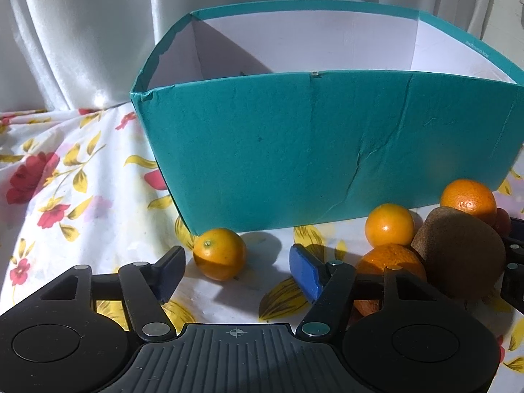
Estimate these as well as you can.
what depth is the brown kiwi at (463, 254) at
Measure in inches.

4.1 inches

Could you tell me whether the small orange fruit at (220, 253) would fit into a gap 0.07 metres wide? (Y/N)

Y

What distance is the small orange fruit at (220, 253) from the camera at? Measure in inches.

5.6 inches

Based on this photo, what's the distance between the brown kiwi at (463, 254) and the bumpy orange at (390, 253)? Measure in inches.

1.8 inches

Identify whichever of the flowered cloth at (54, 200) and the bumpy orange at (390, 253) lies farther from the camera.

The flowered cloth

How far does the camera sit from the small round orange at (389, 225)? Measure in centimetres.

13.7 centimetres

